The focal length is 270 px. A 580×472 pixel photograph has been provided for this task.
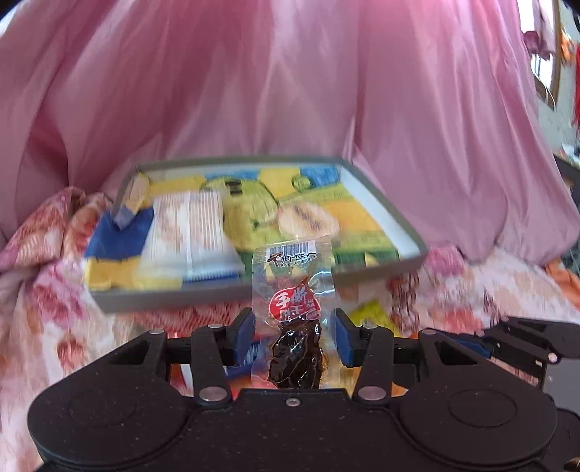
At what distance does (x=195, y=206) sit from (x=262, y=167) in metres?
0.165

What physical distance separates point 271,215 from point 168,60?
0.350 meters

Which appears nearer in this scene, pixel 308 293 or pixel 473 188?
pixel 308 293

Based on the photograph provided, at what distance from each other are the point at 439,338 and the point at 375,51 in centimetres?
52.2

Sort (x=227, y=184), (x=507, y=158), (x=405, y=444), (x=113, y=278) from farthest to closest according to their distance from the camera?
(x=507, y=158) → (x=227, y=184) → (x=113, y=278) → (x=405, y=444)

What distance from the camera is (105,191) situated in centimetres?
32.7

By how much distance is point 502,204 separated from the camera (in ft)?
1.664

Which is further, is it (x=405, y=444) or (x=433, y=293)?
(x=433, y=293)

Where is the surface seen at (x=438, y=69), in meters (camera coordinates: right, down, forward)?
(0.299, -0.375, 0.405)

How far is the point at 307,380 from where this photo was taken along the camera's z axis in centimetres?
12.2

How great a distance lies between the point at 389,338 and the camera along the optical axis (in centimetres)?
9.1

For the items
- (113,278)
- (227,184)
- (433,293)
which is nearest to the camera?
(113,278)

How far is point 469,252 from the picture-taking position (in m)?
0.431

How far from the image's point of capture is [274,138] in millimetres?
422

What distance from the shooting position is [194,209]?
10.87 inches

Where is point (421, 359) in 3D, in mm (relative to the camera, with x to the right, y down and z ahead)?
(43, 36, 78)

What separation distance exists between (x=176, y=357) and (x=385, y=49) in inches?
22.45

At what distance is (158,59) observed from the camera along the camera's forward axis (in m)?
0.330

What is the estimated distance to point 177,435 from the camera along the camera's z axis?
0.145 ft

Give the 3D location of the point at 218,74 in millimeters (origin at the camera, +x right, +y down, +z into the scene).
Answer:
(-131, -315, 395)

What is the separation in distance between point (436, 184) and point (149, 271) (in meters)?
0.541

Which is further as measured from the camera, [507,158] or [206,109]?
[507,158]

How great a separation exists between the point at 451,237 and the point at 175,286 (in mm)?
463
